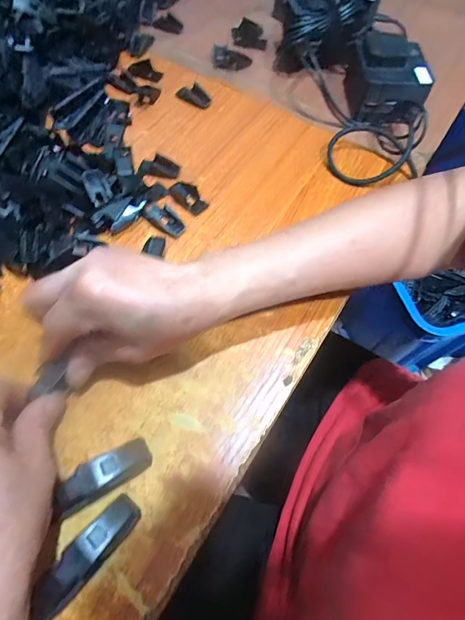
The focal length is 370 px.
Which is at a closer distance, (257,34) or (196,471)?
(196,471)

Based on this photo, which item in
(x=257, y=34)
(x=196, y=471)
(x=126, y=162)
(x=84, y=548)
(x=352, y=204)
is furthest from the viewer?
(x=257, y=34)

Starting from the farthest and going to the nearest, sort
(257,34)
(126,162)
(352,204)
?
(257,34), (126,162), (352,204)

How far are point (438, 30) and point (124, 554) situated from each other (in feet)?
2.30

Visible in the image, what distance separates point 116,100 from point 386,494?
0.46 m

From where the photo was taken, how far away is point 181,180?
0.36m

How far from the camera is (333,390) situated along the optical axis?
477 millimetres

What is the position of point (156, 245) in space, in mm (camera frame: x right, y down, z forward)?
(-67, -57, 331)

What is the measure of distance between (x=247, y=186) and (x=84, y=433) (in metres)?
0.26

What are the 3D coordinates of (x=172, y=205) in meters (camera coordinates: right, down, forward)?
(-0.057, -0.099, 0.350)

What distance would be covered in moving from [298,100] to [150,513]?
43.0 cm

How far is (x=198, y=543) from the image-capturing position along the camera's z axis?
0.23 metres

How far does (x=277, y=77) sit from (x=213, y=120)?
0.359 feet

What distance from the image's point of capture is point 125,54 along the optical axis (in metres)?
0.46

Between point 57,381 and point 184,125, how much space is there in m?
0.30

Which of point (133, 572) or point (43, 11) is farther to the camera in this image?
point (43, 11)

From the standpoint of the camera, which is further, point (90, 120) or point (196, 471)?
point (90, 120)

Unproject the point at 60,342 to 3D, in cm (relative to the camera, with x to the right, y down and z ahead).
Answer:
(-10.9, 2.0, 23.5)

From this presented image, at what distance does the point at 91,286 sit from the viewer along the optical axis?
0.21 metres

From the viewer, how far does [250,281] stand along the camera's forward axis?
0.24 metres

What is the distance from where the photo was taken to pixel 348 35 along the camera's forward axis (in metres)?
0.42

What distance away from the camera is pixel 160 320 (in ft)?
0.75

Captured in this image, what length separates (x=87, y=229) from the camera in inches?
12.93
